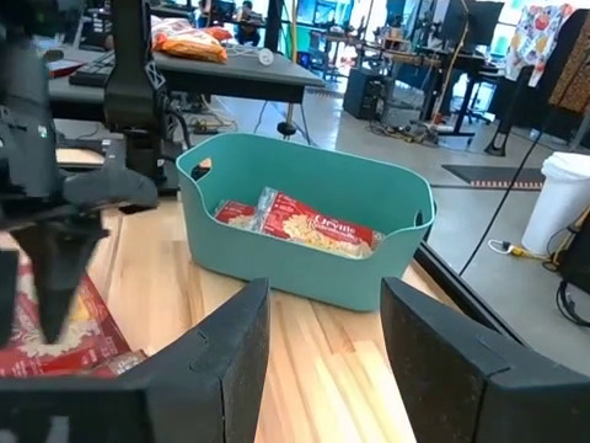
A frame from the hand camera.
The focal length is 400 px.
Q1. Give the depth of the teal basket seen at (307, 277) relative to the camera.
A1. 0.412 m

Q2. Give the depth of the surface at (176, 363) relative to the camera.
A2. 0.063 m

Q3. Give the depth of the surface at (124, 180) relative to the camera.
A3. 0.250 m

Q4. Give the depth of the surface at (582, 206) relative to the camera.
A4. 2.087 m

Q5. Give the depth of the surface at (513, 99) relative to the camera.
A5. 4.198 m

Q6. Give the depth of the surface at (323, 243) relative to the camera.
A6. 0.451 m

